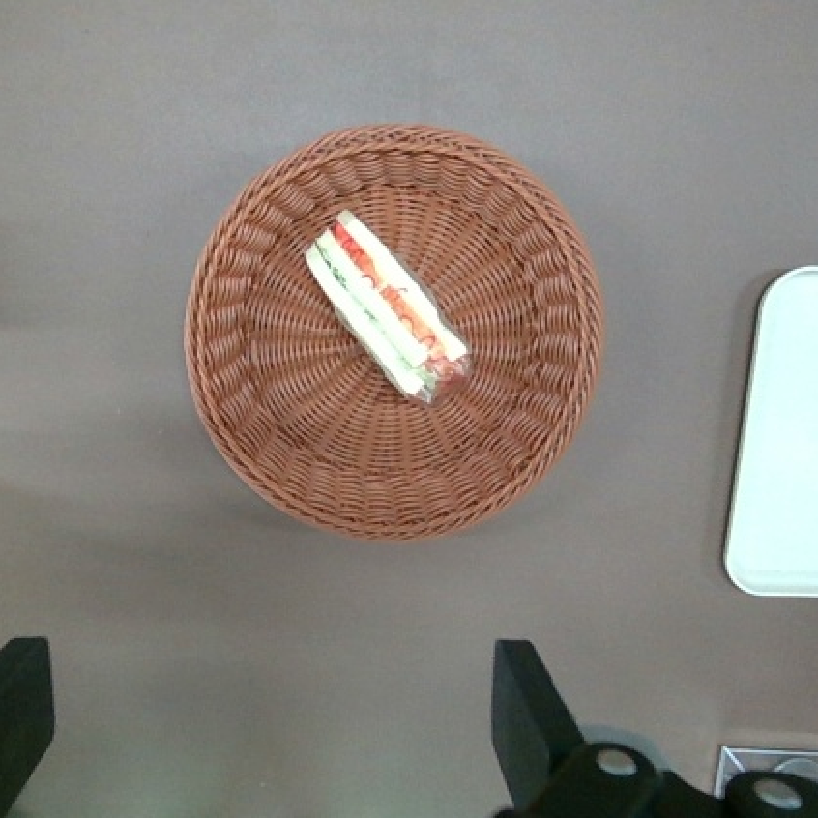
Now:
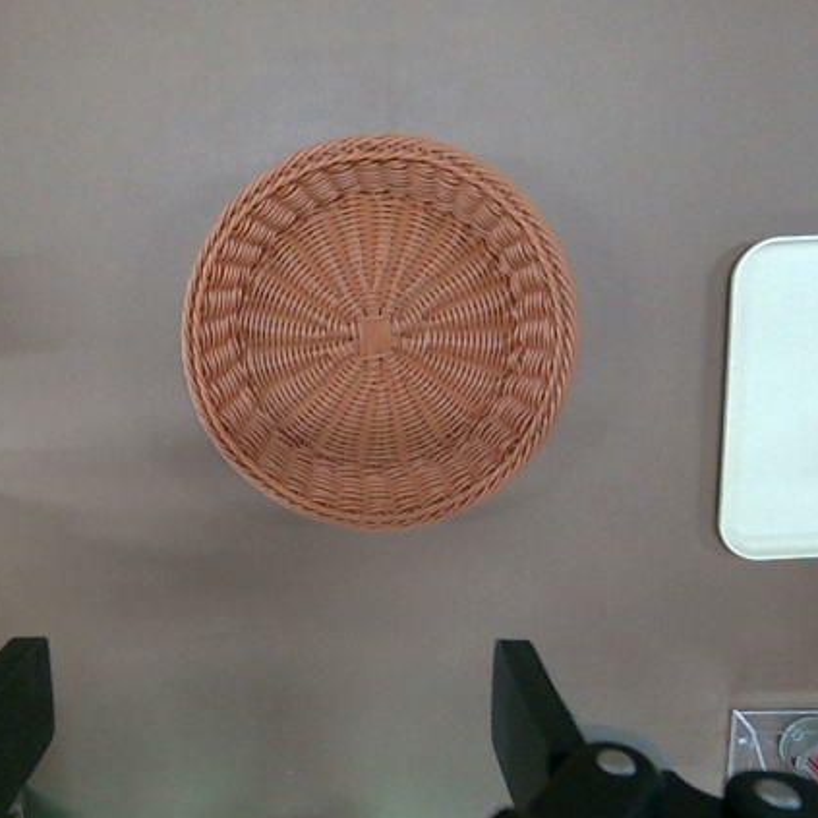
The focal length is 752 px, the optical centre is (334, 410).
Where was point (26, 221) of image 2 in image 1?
[25, 186]
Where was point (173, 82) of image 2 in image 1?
[194, 50]
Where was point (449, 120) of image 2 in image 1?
[483, 116]
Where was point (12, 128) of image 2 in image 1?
[17, 85]
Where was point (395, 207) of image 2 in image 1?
[420, 203]
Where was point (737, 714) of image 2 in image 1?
[726, 751]
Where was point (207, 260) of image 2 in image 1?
[219, 243]
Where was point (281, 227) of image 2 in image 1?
[298, 214]
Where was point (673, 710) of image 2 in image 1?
[662, 743]
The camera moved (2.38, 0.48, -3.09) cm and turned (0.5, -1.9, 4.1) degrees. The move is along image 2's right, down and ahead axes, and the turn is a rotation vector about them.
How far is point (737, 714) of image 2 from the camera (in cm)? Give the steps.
Same point in image 1: (726, 751)
Lens distortion: small
Without the rotation = (726, 751) rotated by (-0.5, 1.9, -4.1) degrees = (784, 735)
Shift in x = 784 - 737 = 47 px
Pixels from centre = 784 - 334 = 450 px
Depth = (focal length × move right - pixels from centre × move ahead) / shift = (752 × 2.38 - 450 × (-3.09)) / 47 = (1789.76 - (-1390.5)) / 47 = 3180.26 / 47 = 67.7 cm
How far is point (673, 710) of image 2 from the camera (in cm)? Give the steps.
Same point in image 1: (662, 743)
Lens distortion: small
Without the rotation = (662, 743) rotated by (-0.5, 1.9, -4.1) degrees = (717, 730)
Shift in x = 717 - 673 = 44 px
Pixels from centre = 717 - 334 = 383 px
Depth = (focal length × move right - pixels from centre × move ahead) / shift = (752 × 2.38 - 383 × (-3.09)) / 44 = (1789.76 - (-1183.47)) / 44 = 2973.23 / 44 = 67.6 cm
